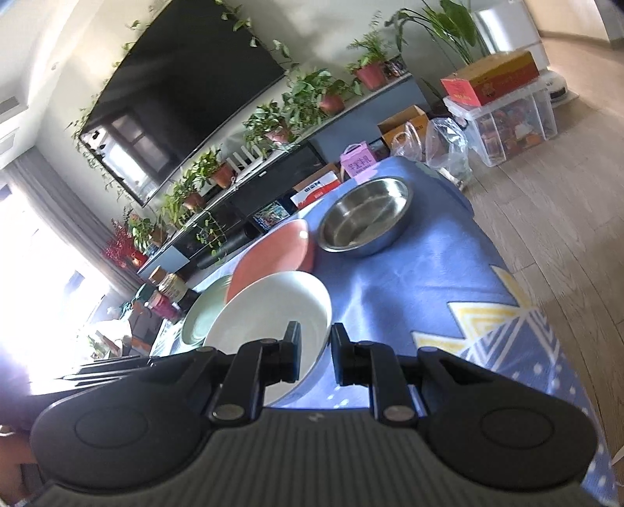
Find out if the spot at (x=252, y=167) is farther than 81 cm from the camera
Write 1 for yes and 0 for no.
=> 1
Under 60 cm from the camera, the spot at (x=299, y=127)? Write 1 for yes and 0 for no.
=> 0
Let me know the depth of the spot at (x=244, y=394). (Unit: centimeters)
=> 6.1 cm.
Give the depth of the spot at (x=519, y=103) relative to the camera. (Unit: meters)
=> 0.715 m.
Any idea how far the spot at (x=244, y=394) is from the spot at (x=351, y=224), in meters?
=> 0.276 m.
